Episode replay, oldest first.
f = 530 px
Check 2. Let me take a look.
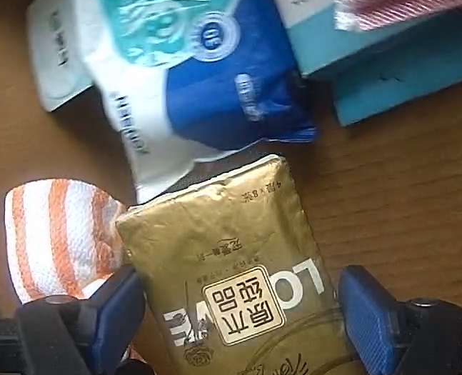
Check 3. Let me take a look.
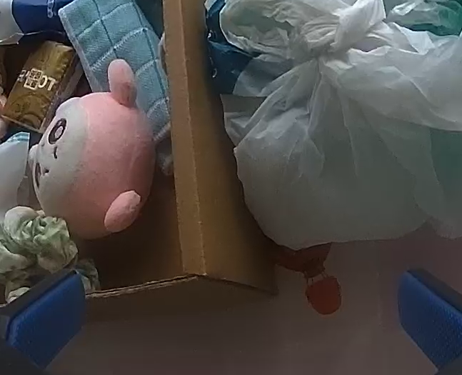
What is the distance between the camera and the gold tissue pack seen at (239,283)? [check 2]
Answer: about 12.8 centimeters
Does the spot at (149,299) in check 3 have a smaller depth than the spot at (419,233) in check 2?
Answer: no
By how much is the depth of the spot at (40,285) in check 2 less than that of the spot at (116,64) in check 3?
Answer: 13.1 centimeters
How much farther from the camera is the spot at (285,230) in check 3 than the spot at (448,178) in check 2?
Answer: 8.3 centimeters
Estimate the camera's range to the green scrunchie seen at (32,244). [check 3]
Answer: about 31.1 centimeters
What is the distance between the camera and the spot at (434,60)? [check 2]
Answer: about 17.1 centimeters
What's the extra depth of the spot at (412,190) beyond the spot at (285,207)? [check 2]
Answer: about 6.6 centimeters
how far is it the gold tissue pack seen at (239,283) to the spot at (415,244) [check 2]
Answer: about 10.0 centimeters
